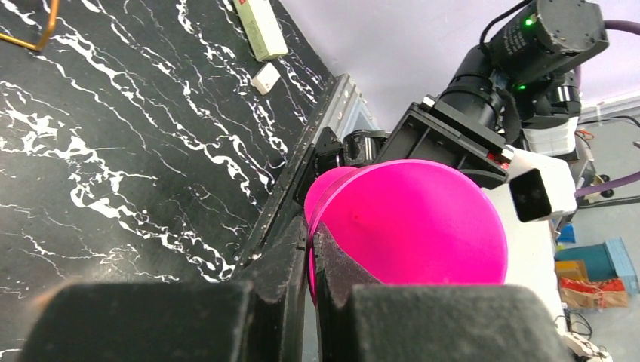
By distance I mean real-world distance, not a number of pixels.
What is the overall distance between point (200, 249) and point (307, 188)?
23.8 centimetres

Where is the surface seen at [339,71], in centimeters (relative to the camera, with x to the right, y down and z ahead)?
(6.0, -27.2, 78.6)

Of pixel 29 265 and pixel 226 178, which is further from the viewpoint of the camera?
pixel 226 178

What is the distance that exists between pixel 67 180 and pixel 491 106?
417mm

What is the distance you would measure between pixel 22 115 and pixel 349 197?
1.103ft

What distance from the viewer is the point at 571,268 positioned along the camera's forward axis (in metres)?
2.287

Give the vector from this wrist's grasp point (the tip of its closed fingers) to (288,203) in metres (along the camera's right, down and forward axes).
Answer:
(-0.042, 0.015, 0.416)

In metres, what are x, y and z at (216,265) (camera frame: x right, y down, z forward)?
(-0.131, 0.110, 0.437)

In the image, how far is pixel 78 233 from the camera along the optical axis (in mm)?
325

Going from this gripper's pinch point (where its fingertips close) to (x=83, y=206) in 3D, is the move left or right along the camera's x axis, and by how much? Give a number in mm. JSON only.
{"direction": "left", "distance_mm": 235}

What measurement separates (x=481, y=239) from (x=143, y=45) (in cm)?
44.8

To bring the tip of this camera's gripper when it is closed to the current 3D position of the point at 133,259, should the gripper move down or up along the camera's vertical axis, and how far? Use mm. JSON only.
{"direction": "down", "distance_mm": 66}

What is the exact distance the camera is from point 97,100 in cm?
36.2

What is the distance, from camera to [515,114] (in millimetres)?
323

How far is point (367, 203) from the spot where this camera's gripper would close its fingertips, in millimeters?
36

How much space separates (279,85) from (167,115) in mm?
243

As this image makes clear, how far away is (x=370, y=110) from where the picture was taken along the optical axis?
85.8cm

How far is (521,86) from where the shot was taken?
0.318 meters

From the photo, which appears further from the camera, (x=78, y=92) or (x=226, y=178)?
(x=226, y=178)

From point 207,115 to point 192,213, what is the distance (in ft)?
0.475

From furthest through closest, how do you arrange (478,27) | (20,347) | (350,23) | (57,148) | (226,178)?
(350,23) > (478,27) > (226,178) > (57,148) > (20,347)

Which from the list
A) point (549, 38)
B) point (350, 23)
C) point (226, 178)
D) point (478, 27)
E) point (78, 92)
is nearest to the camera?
point (549, 38)

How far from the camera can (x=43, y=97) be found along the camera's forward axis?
0.323 meters

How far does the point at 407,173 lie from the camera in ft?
0.487

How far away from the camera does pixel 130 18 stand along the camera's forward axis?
409 millimetres

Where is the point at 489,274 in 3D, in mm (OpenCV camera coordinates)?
(75, 39, 138)

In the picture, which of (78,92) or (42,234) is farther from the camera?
(78,92)
